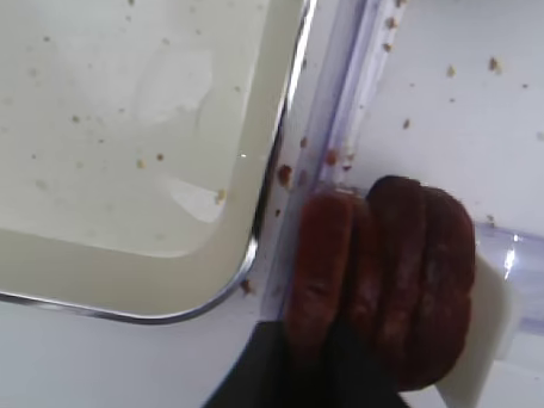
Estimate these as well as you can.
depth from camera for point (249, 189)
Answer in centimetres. 17.9 centimeters
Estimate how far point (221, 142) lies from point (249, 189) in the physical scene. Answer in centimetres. 1.6 centimeters
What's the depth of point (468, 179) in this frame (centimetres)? 18.5 centimeters
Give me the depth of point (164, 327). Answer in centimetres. 19.8 centimeters
